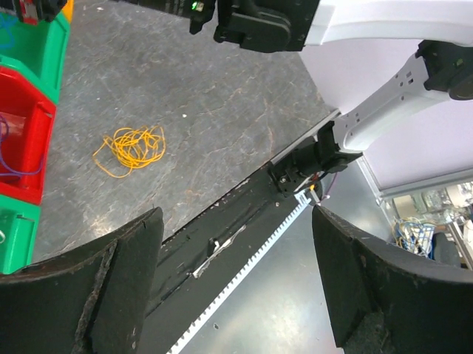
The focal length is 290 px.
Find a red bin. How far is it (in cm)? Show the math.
Position in the image: (26, 112)
Opposite edges: (28, 82), (28, 202)
Span in the image = 202 - 82 = 120 px
Actual span ≈ 12.1 cm
Depth = focal length · actual span / span in the image = 290 · 12.1 / 120 = 29.2 cm
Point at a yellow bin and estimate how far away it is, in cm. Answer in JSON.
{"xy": [69, 10], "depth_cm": 37.0}
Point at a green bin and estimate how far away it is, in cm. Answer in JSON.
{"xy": [18, 215], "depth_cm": 27.4}
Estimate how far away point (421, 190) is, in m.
0.800
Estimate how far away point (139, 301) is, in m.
0.113
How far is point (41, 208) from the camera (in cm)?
32.6
